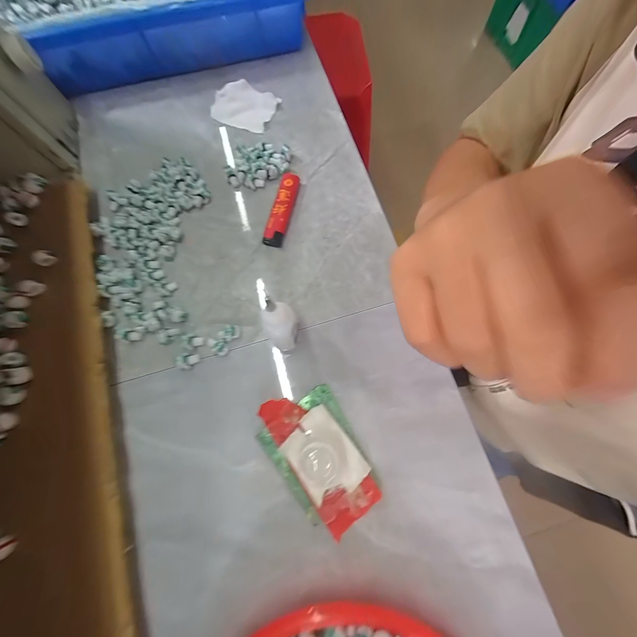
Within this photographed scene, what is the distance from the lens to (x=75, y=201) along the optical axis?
0.268 m

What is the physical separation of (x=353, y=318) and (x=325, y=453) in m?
0.113

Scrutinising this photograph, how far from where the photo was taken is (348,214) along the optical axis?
273mm

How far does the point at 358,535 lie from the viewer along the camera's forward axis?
0.203 metres

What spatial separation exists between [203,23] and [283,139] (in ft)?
0.446

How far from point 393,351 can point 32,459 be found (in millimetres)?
301

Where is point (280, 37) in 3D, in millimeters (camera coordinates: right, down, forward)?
(-44, -327, 319)

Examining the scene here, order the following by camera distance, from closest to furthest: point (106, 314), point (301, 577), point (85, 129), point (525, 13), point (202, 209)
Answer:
1. point (301, 577)
2. point (106, 314)
3. point (202, 209)
4. point (85, 129)
5. point (525, 13)

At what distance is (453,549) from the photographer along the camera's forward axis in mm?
197

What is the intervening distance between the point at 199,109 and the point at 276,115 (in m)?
0.091

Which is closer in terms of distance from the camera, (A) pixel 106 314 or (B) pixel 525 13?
(A) pixel 106 314

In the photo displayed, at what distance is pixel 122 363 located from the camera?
24.1cm

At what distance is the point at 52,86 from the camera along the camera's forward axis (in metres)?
0.295

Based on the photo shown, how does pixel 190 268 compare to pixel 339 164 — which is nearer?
pixel 190 268

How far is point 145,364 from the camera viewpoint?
0.790 feet

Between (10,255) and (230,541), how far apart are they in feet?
1.051

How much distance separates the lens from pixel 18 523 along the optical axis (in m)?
0.200

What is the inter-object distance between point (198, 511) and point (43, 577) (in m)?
0.110

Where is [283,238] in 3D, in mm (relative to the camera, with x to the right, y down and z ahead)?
(-34, -77, 264)

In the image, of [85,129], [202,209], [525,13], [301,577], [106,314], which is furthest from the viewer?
[525,13]

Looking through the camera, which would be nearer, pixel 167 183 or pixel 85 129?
pixel 167 183

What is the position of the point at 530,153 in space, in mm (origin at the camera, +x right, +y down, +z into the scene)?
(171, -133, 221)

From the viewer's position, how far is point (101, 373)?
0.737 ft
